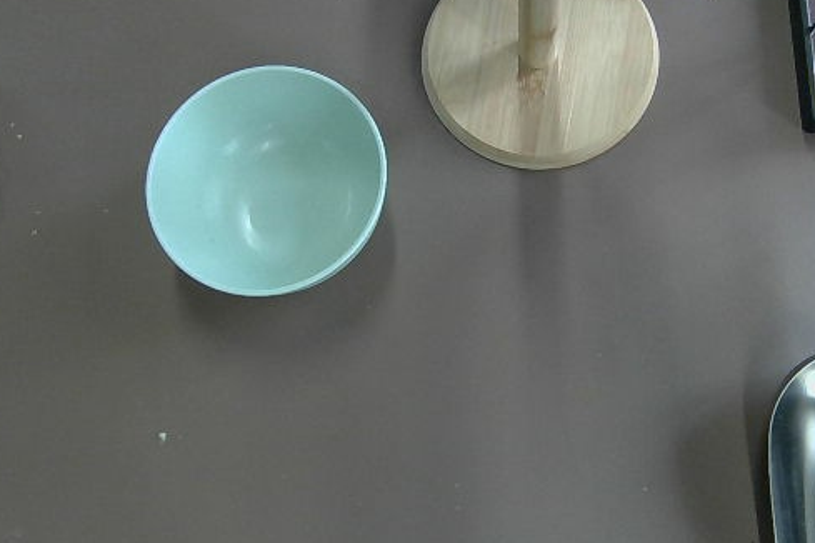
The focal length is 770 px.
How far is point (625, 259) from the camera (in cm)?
46.6
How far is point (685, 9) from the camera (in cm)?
50.3
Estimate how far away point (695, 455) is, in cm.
43.7
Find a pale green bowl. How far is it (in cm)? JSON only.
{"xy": [265, 187], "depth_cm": 47.4}
